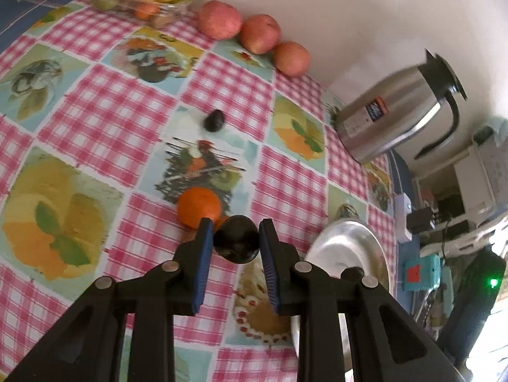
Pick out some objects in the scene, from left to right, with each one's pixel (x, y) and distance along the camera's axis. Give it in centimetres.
orange fruit: [143, 11]; 26.7 cm
orange fruit: [195, 203]; 18.7 cm
red apple: [217, 20]; 30.7 cm
red apple: [259, 34]; 34.3 cm
red apple: [292, 59]; 36.3 cm
silver metal bowl: [343, 243]; 28.8 cm

